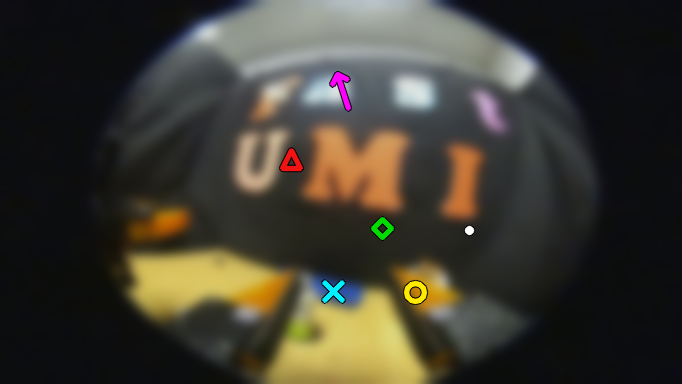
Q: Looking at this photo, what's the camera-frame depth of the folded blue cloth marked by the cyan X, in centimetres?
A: It's 39.1 cm away.
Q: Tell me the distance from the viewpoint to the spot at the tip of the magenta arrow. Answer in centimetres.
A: Its depth is about 57.1 cm.
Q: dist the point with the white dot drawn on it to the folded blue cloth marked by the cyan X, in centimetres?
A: Somewhere around 44.0 cm.
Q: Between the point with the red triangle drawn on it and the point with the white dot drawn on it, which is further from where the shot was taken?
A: The point with the red triangle drawn on it.
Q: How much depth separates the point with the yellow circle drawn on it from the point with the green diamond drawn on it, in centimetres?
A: Approximately 36.3 cm.
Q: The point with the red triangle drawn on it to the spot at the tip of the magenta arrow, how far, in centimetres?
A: I get 49.6 cm.
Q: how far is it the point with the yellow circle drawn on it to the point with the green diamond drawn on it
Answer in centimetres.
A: I'd say 36.9 cm.
